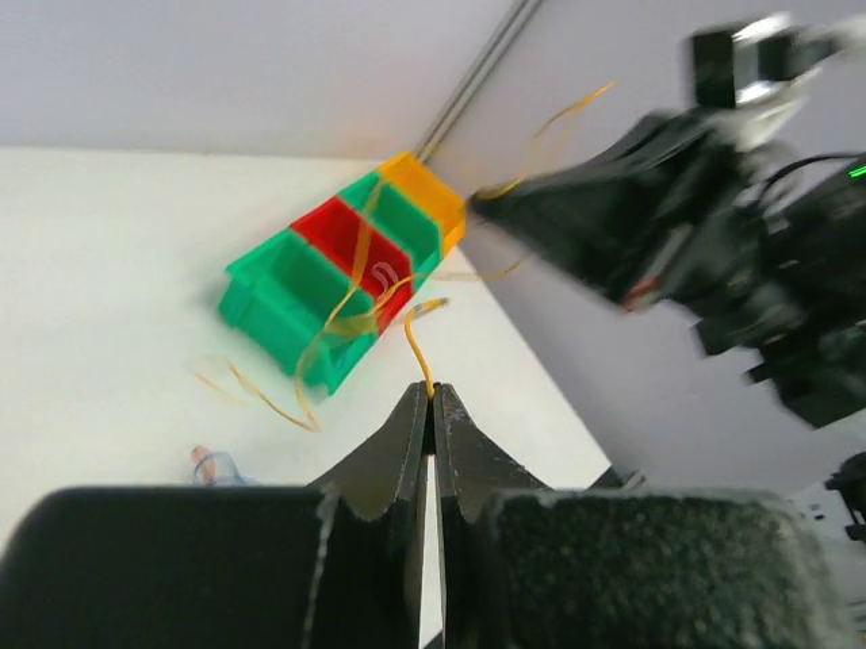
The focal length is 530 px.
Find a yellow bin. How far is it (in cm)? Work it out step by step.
Location: (403, 169)
Opposite edges: (397, 156), (460, 236)
Apparent size = √((460 - 397)² + (236 - 156)²) = 102 px
True size ≈ 17.9 cm
Distance = focal length × true size / apparent size = 530 × 17.9 / 102 = 93.0 cm
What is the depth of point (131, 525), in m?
0.032
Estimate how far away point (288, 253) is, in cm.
67.4
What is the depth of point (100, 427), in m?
0.483
